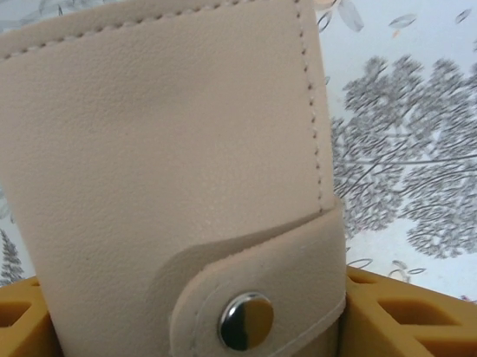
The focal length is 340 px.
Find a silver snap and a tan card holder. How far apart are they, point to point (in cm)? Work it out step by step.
Silver snap: pixel (246, 321), depth ≈ 5.5 cm
Tan card holder: pixel (158, 172), depth ≈ 5.4 cm
Gap in the image plane ≈ 2.8 cm
Depth gap = 5.5 - 5.4 = 0.1 cm
Total distance = sqrt(gap in the image plane^2 + depth gap^2) = sqrt(2.8^2 + 0.1^2) = 2.8 cm
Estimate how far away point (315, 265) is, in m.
0.062
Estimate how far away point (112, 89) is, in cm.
5.1
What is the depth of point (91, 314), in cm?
5.7
